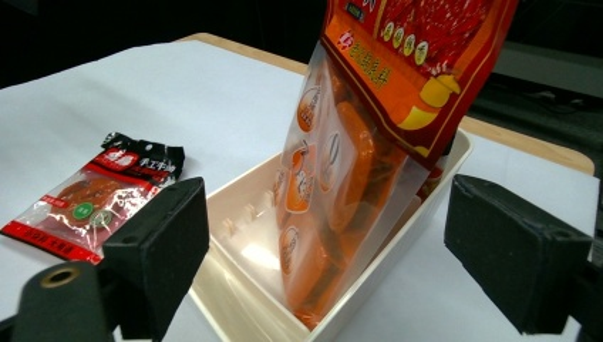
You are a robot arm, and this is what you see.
more remote of pixel <155, 288> and pixel <206, 230>: Pixel <206, 230>.
pixel <418, 164> camera range: 12.0 centimetres.
distance from pixel <337, 201> to pixel <155, 288>: 11.1 centimetres.
pixel <260, 131> z-depth: 41.4 centimetres.
front-most of pixel <229, 96>, pixel <307, 124>: Pixel <307, 124>.
